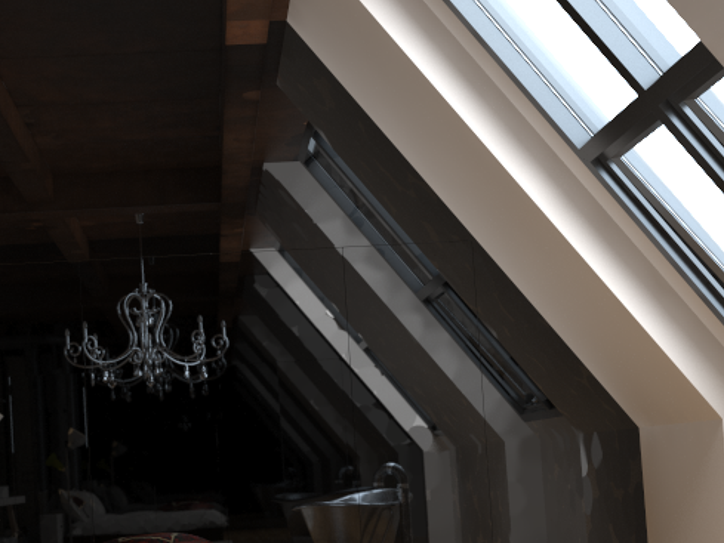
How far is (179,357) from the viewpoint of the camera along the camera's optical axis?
21.3 ft

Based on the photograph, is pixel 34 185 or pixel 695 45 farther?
pixel 34 185

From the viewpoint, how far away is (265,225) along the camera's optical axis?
6.65 meters

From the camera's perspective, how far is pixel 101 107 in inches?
262

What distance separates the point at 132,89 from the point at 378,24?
1.54m

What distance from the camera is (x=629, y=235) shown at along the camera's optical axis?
569 centimetres

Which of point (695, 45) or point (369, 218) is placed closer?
point (695, 45)

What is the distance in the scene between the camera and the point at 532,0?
507cm

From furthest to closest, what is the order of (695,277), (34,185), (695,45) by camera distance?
(34,185)
(695,277)
(695,45)

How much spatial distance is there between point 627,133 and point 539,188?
68 centimetres

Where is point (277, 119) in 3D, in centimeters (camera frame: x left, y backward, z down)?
(43, -674, -77)

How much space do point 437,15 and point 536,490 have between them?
241cm

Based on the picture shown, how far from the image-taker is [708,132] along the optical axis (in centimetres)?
460

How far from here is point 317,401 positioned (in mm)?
6542

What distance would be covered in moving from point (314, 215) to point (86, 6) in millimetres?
1565

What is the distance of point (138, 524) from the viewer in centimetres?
635

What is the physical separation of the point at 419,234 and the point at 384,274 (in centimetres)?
28

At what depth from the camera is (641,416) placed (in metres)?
6.54

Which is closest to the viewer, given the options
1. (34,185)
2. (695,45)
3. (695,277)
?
(695,45)

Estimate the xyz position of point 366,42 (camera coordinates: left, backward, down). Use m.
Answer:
(-0.02, -6.04, -1.03)

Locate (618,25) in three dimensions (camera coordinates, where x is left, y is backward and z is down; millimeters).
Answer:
(-874, -4666, -836)

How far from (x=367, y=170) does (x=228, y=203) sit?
28.6 inches
